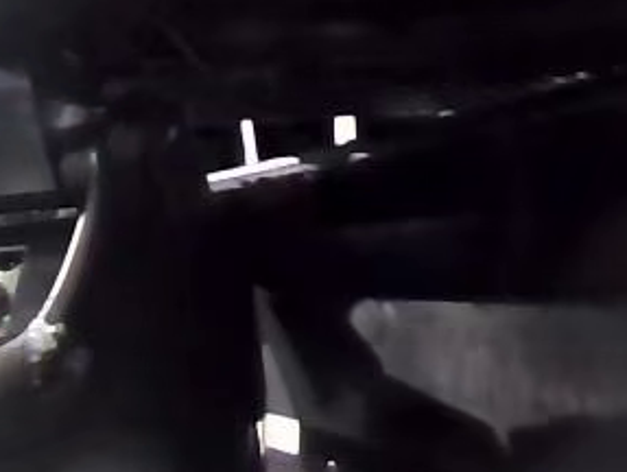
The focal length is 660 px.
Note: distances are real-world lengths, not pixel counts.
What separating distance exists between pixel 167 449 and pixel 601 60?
6.7cm

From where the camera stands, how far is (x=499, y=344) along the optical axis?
4.60 inches

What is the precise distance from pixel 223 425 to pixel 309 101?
47 mm

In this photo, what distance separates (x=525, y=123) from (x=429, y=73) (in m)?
0.038

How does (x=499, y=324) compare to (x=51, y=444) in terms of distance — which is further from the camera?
(x=499, y=324)

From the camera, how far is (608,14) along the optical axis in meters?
0.063

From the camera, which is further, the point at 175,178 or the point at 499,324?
the point at 499,324

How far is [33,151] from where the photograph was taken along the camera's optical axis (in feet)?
0.234

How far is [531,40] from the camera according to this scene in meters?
0.063

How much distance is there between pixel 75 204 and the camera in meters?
0.072

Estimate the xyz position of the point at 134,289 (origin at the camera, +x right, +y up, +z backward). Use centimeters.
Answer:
(-2.1, -0.6, -7.6)

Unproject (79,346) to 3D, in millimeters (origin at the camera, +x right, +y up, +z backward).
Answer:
(-25, -12, -68)

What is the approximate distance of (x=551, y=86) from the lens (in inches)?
3.68

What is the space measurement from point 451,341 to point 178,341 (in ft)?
0.173

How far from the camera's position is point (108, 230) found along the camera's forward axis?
74 mm

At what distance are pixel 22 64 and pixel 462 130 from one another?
6.3cm

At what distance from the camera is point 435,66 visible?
0.065 m

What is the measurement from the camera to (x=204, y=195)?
0.306 ft

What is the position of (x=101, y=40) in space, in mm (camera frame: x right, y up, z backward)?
(-21, 19, -64)
